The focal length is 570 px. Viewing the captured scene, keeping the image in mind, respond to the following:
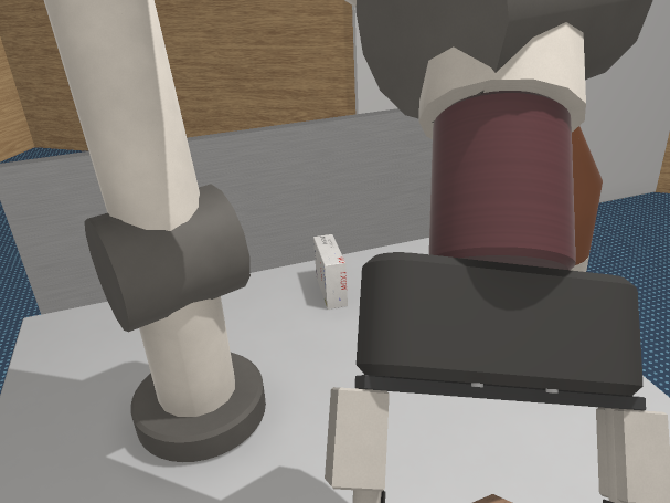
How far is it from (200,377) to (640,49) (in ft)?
7.92

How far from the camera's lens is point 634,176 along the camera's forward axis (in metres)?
2.60

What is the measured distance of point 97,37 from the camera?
422 mm

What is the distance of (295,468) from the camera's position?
552mm

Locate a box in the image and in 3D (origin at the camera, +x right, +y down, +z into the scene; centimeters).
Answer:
(330, 271), at (-0.6, 2.6, 75.7)

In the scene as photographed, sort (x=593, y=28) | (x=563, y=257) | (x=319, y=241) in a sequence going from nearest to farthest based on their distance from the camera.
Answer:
(x=563, y=257) → (x=593, y=28) → (x=319, y=241)

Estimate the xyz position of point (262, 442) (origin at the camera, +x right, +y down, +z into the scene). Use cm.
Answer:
(-7.5, 19.6, 58.2)

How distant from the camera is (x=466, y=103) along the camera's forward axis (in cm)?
26.5

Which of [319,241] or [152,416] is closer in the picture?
[152,416]

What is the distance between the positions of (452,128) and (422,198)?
80.2 cm

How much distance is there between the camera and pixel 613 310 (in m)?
0.25

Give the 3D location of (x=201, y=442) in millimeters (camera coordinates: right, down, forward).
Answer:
(-129, 185, 550)

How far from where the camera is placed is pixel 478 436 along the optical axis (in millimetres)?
576

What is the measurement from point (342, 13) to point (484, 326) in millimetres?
2785

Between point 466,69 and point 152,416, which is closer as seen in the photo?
point 466,69

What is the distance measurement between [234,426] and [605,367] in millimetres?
401

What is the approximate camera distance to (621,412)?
25.6 centimetres

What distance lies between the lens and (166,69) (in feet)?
1.52
